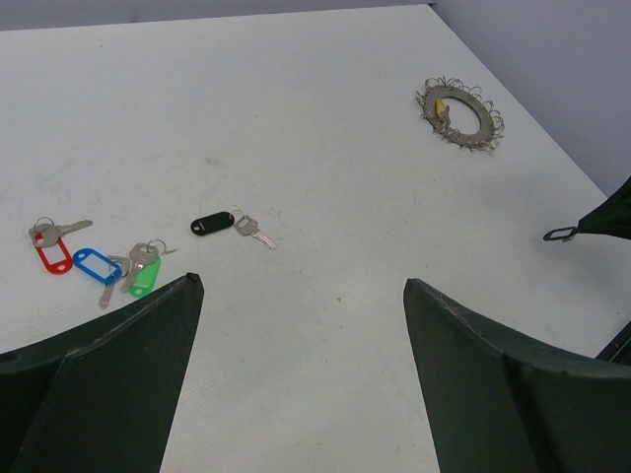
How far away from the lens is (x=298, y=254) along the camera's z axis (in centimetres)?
44.0

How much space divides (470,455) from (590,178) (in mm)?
830

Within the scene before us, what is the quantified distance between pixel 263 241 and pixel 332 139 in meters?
0.199

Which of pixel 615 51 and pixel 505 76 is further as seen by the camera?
pixel 505 76

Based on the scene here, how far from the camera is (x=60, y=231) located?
1.218 feet

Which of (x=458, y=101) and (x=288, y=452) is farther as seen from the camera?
(x=458, y=101)

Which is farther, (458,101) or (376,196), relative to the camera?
(458,101)

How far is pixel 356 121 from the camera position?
57.8cm

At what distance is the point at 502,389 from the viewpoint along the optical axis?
7.1 cm

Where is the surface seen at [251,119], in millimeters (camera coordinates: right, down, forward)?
(-82, -162, 517)

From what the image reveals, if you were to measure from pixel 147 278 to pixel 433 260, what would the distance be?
0.336m

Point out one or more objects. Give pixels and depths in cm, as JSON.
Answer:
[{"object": "black-tagged key", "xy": [212, 223], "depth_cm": 42.2}, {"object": "yellow tag", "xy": [441, 105], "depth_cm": 65.6}]

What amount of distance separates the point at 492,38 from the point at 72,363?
942 millimetres

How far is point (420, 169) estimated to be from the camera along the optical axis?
56.8cm

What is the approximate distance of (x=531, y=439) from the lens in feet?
0.206

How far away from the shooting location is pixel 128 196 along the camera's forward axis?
0.411m

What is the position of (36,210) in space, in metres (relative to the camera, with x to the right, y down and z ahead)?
(-0.271, -0.030, 0.376)

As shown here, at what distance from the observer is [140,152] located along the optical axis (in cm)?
44.2
